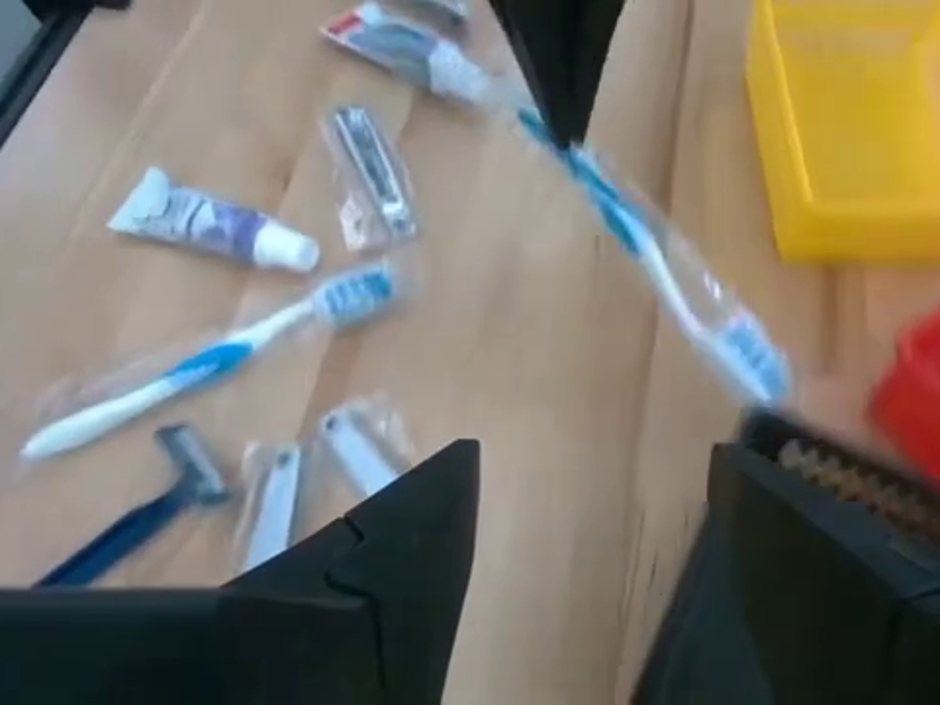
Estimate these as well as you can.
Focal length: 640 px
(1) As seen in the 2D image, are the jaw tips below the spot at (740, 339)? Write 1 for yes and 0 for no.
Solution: 1
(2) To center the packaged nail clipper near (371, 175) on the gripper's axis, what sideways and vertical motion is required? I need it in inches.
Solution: Left: 3.7 inches and up: 1.2 inches
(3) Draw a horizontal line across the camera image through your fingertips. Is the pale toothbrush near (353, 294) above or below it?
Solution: Above
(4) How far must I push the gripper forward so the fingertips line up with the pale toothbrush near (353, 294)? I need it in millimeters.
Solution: 165 millimeters
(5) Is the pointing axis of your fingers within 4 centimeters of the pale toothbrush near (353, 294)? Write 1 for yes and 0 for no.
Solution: 0
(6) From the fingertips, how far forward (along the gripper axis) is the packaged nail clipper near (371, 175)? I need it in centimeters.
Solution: 21.5 centimeters
